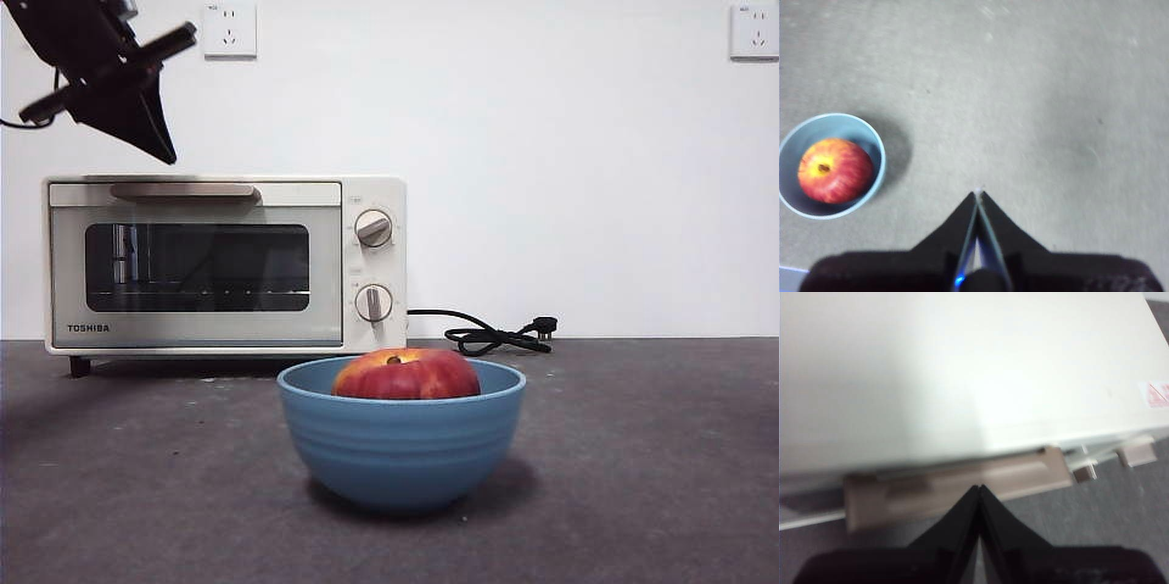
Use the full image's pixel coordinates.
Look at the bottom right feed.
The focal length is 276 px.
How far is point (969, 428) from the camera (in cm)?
16.1
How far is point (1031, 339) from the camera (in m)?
0.204
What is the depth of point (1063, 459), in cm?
18.9
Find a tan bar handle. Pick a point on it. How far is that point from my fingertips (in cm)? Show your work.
Where the fingertips would meet: at (981, 504), depth ≈ 12.3 cm
Tan bar handle: at (956, 489), depth ≈ 15.8 cm
Forward = object depth − fingertip depth = 15.8 − 12.3 = 3.5 cm
Right of the fingertips ≈ -1.4 cm
Down from the fingertips ≈ 0.0 cm
Distance = √(forward² + right² + down²) = √(3.5² + (-1.4)² + 0.0²) = 3.8 cm
